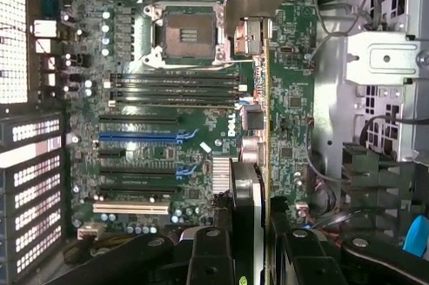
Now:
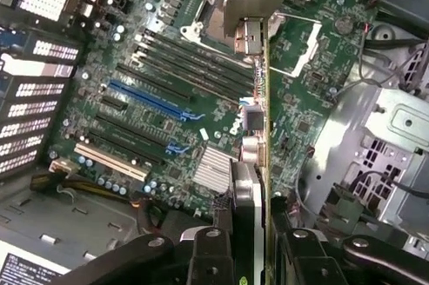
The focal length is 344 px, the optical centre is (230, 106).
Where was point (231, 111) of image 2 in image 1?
[221, 116]
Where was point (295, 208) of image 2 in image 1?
[319, 180]
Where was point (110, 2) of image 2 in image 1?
[68, 63]
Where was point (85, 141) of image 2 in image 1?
[100, 198]
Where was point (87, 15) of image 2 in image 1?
[53, 84]
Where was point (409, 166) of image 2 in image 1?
[405, 99]
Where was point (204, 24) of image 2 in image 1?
[163, 46]
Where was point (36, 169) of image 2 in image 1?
[66, 243]
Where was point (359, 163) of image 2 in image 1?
[362, 114]
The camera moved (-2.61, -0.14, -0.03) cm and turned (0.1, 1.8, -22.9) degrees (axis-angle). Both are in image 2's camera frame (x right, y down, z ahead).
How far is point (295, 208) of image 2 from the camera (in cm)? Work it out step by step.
In image 1: (319, 180)
Lens distortion: small
Corrected for the turn = (319, 180) rotated by (-0.1, -1.8, 22.9) degrees = (272, 207)
Parallax in x = 272 - 295 = -23 px
Pixels from centre = 272 - 230 = 42 px
Depth = (focal length · move right - pixels from centre · move ahead) / parallax = (344 · (-2.61) - 42 · (-0.03)) / (-23) = (-897.84 - (-1.26)) / (-23) = -896.58 / (-23) = 39.0 cm
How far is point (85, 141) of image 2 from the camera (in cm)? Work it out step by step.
In image 1: (100, 198)
Lens distortion: small
Corrected for the turn = (100, 198) rotated by (-0.1, -1.8, 22.9) degrees = (62, 139)
Parallax in x = 62 - 85 = -23 px
Pixels from centre = 62 - 230 = -168 px
Depth = (focal length · move right - pixels from centre · move ahead) / parallax = (344 · (-2.61) - (-168) · (-0.03)) / (-23) = (-897.84 - 5.04) / (-23) = -902.88 / (-23) = 39.3 cm
